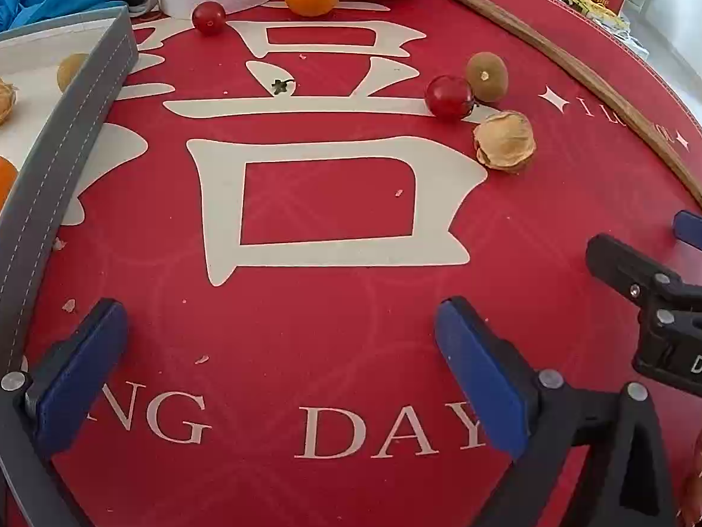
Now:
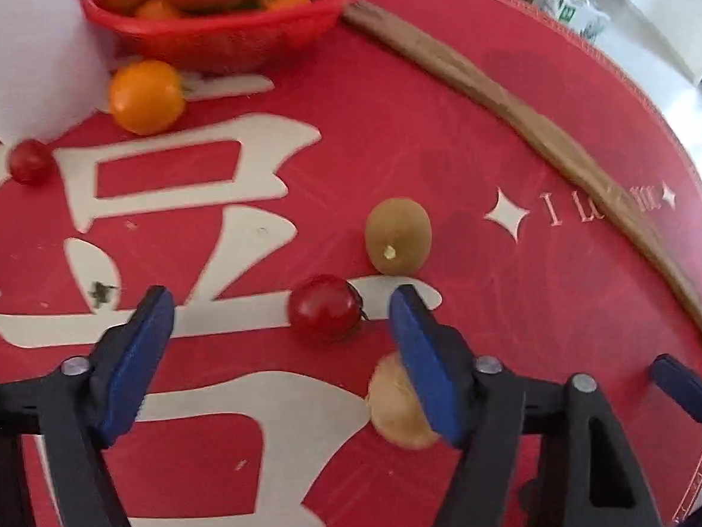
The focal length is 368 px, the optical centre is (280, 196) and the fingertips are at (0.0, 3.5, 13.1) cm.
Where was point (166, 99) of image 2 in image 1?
out of view
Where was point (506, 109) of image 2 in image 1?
[548, 48]
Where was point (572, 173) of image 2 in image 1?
[598, 91]
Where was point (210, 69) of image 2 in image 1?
out of view
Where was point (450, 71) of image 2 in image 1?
[507, 21]
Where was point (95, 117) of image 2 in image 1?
[259, 8]
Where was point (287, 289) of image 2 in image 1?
[417, 97]
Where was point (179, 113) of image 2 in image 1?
[331, 9]
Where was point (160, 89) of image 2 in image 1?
out of view
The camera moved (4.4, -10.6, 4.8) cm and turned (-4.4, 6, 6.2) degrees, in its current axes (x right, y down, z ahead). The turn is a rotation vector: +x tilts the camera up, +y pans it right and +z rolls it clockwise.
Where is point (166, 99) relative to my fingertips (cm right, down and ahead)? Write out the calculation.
Match in image 1: out of view, so can't triangulate
Estimated depth ≈ 15.3 cm
Right of the camera ≈ -5.0 cm
Down from the camera ≈ -4.3 cm
Offset = (right, down, depth) - fingertips = (-5.0, -4.3, 15.3) - (0.0, 3.5, 13.1) = (-5.0, -7.8, 2.2) cm
Would the fingertips close on that exact spot? no
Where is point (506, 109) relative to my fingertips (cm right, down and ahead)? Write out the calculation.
Match in image 1: (548, 48)
Lens distortion: too large to triangulate
Estimated depth ≈ 17.8 cm
Right of the camera ≈ 13.0 cm
Down from the camera ≈ -5.0 cm
Offset = (right, down, depth) - fingertips = (13.0, -5.0, 17.8) - (0.0, 3.5, 13.1) = (13.0, -8.5, 4.7) cm
Would the fingertips close on that exact spot? no
